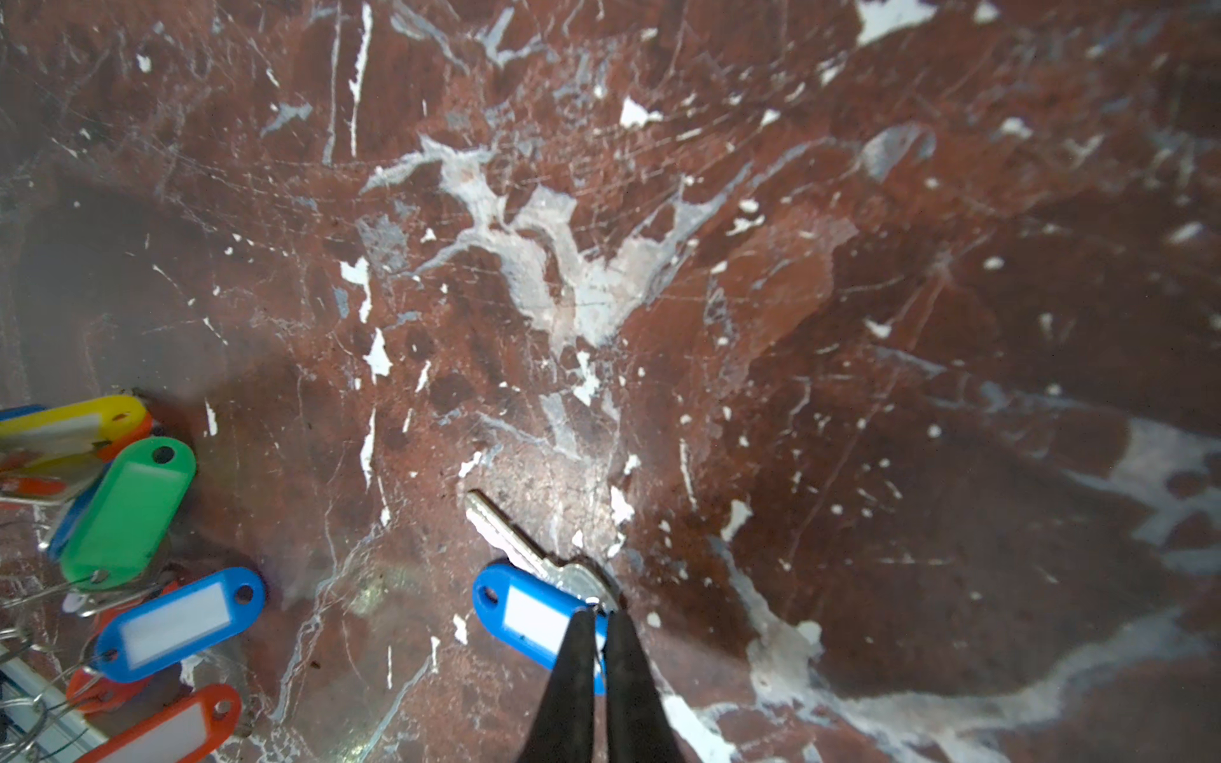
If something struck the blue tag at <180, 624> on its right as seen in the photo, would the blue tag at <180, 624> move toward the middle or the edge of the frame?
The edge.
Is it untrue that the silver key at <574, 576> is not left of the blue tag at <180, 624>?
No.
